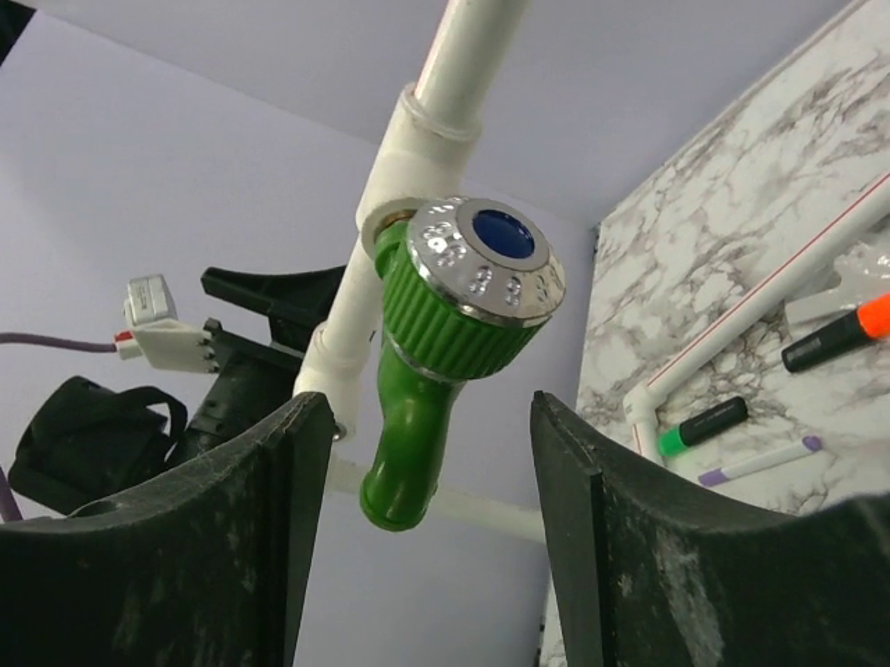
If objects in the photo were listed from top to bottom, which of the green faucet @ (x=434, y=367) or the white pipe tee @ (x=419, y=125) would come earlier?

the white pipe tee

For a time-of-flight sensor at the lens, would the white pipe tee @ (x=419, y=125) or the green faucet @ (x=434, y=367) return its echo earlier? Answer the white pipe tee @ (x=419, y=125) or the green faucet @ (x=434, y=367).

the green faucet

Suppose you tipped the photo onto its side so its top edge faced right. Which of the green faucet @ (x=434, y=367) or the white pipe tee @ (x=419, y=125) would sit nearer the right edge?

the white pipe tee

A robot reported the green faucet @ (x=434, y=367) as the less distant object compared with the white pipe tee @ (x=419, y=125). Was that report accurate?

yes

